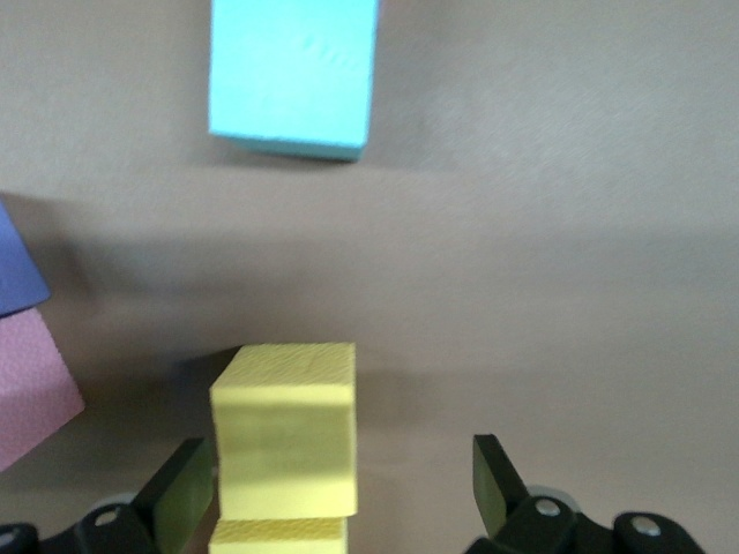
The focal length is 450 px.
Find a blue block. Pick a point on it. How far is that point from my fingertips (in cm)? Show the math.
Where the fingertips would meet: at (342, 441), depth: about 16.4 cm
Blue block: at (291, 60), depth: about 16.1 cm
Forward = object depth - fingertip depth = 16.1 - 16.4 = -0.3 cm
Right of the fingertips: about -1.8 cm
Down from the fingertips: about -13.9 cm
Straight-line distance = sqrt(forward^2 + right^2 + down^2) = sqrt((-0.3)^2 + (-1.8)^2 + (-13.9)^2) = 14.0 cm
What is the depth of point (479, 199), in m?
0.232
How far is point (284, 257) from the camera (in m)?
0.233
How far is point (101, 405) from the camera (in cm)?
24.1
